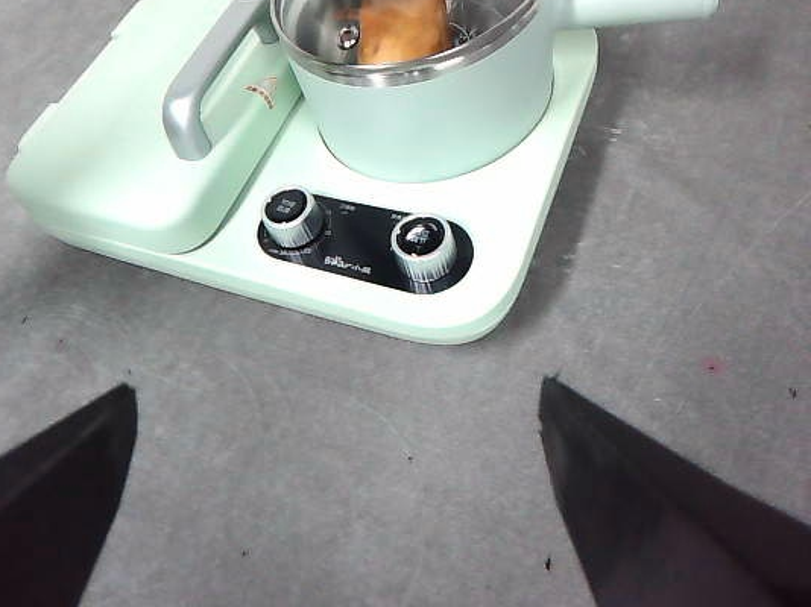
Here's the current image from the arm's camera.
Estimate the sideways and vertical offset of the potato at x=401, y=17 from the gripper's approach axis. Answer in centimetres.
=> Shift 3.5cm right and 5.0cm up.
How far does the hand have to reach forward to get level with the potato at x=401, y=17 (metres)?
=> That'd be 0.291m.
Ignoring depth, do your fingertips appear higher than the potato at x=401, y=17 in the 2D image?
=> No.
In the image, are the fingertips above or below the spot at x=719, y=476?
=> In the image, the fingertips are above the spot at x=719, y=476.
